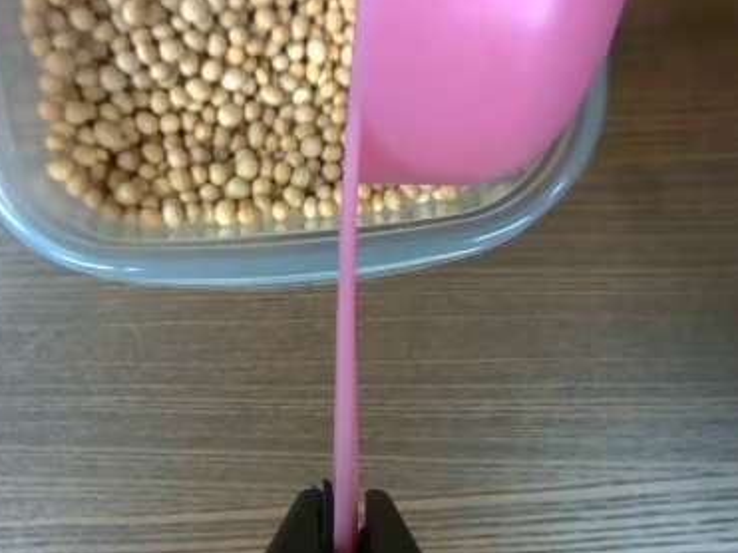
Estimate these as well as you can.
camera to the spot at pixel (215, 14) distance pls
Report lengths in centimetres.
19cm.

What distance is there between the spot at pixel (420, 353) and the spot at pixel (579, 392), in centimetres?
6cm.

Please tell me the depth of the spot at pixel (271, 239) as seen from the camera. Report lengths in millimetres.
166mm.

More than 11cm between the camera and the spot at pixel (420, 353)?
Yes.

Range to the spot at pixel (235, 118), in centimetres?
20cm.

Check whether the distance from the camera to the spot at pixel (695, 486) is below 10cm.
No.

